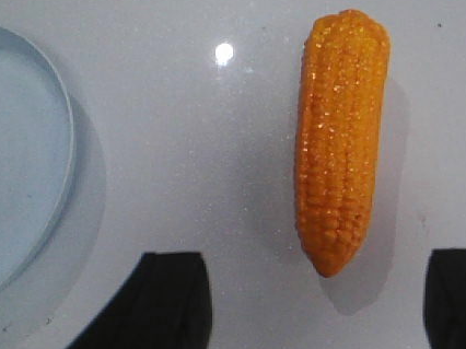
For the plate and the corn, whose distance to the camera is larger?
The plate.

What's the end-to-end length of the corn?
135 mm.

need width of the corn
41 mm.

